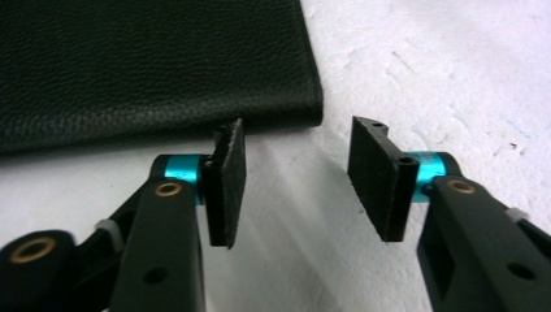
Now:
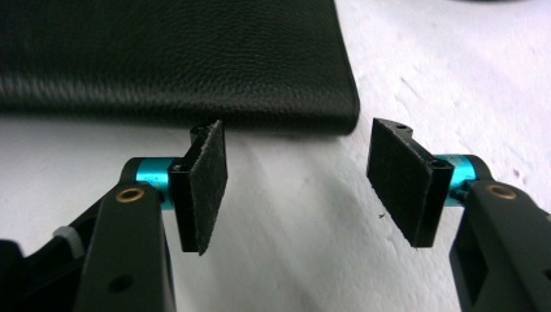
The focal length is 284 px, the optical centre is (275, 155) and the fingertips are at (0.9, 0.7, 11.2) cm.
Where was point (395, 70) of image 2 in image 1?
[386, 44]
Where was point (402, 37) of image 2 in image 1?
[394, 8]
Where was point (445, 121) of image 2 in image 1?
[438, 94]
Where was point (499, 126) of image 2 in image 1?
[496, 98]
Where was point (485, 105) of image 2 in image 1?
[481, 77]
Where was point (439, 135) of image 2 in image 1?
[432, 109]
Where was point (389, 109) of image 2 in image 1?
[379, 84]
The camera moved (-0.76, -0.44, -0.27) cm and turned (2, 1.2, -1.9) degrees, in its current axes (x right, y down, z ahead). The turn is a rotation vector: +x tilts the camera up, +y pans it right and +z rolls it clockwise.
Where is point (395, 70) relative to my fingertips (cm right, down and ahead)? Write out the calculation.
In image 1: (386, 44)
Lens distortion: small
Corrected for the turn = (386, 44) rotated by (-2, -1.2, 1.9) degrees = (381, 60)
Parallax in x = 381 - 395 = -14 px
Pixels from centre = 381 - 275 = 106 px
Depth = (focal length * move right - pixels from centre * move ahead) / parallax = (284 * (-0.76) - 106 * (-0.27)) / (-14) = (-215.84 - (-28.62)) / (-14) = -187.22 / (-14) = 13.4 cm
Right of the camera = (x - centre x) * depth / focal length = (395 - 275) * 13.4 / 284 = 5.7 cm
Down from the camera = (y - centre y) * depth / focal length = (70 - 155) * 13.4 / 284 = -4.0 cm
Offset = (right, down, depth) - fingertips = (5.7, -4.0, 13.4) - (0.9, 0.7, 11.2) = (4.8, -4.7, 2.2) cm
Between the fingers? no
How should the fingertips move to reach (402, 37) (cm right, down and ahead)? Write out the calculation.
In image 1: (394, 8)
Lens distortion: small
Corrected for the turn = (394, 8) rotated by (-2, -1.2, 1.9) degrees = (390, 25)
Parallax in x = 390 - 402 = -12 px
Pixels from centre = 390 - 275 = 115 px
Depth = (focal length * move right - pixels from centre * move ahead) / parallax = (284 * (-0.76) - 115 * (-0.27)) / (-12) = (-215.84 - (-31.05)) / (-12) = -184.79 / (-12) = 15.4 cm
Right of the camera ≈ 7.0 cm
Down from the camera ≈ -6.5 cm
Offset = (right, down, depth) - fingertips = (7.0, -6.5, 15.4) - (0.9, 0.7, 11.2) = (6.1, -7.2, 4.2) cm
Between the fingers? no
